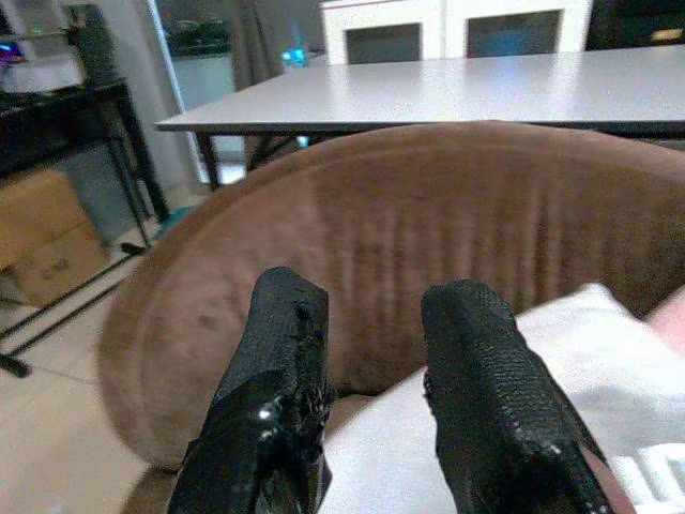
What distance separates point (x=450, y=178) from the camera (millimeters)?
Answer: 570 millimeters.
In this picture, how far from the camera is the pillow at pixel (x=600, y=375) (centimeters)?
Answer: Depth: 24.7 centimeters.
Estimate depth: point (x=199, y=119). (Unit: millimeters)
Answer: I'd say 884 millimeters.
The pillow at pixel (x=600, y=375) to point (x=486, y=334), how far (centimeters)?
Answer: 22.2 centimeters
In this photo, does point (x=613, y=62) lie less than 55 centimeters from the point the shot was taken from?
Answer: no
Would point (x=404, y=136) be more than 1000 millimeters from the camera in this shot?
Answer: no
